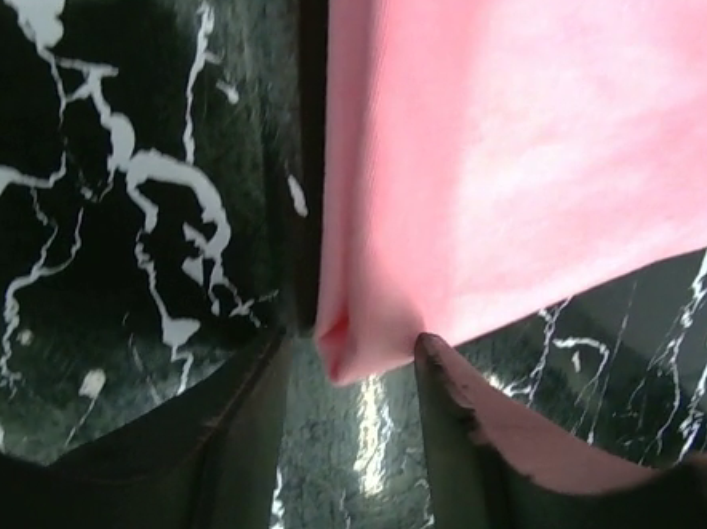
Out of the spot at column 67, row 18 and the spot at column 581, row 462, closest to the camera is the spot at column 581, row 462.
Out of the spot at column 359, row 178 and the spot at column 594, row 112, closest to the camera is the spot at column 359, row 178.
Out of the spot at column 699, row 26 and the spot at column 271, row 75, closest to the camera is the spot at column 271, row 75.
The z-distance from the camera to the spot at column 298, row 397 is 16.5 cm.
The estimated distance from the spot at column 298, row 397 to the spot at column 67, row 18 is 10.4 cm.
